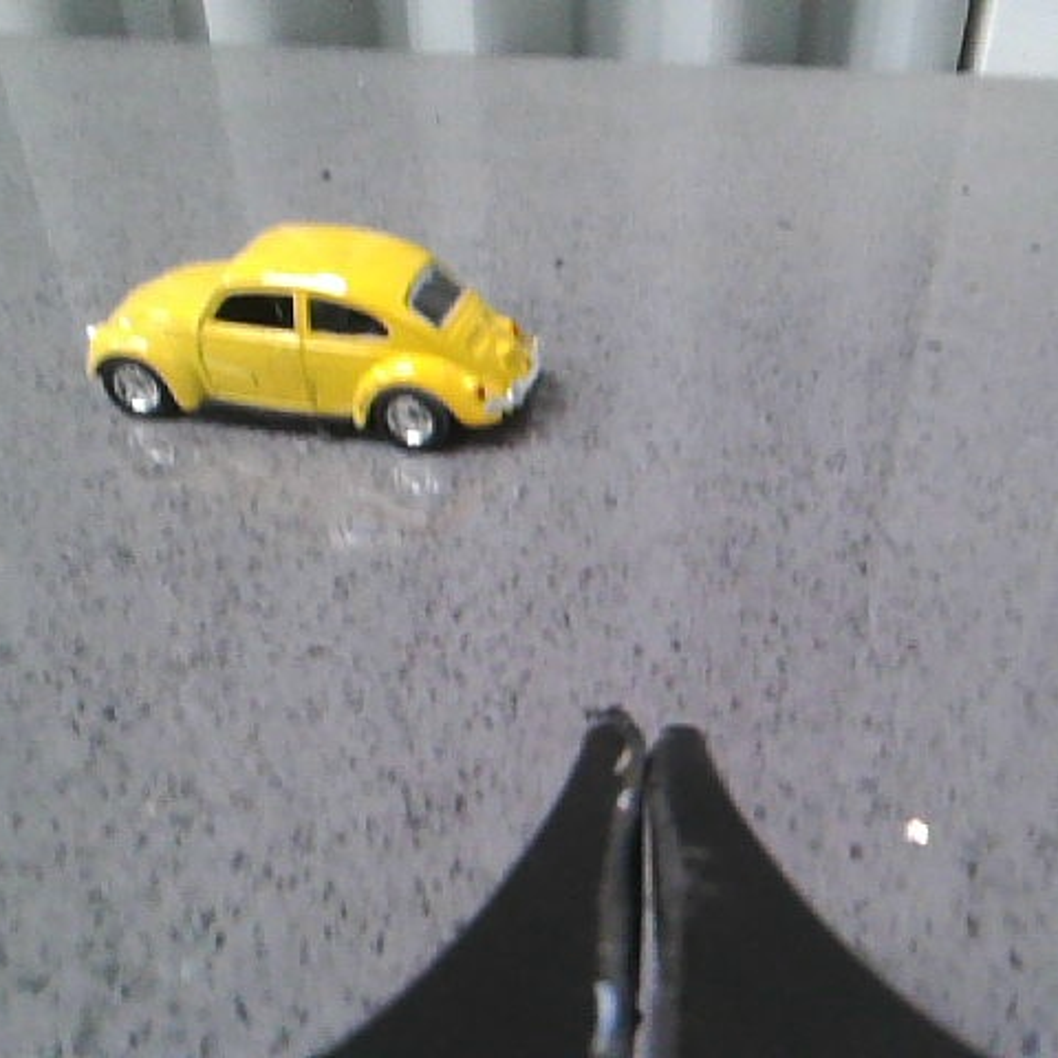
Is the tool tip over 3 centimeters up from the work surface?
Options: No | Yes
Yes
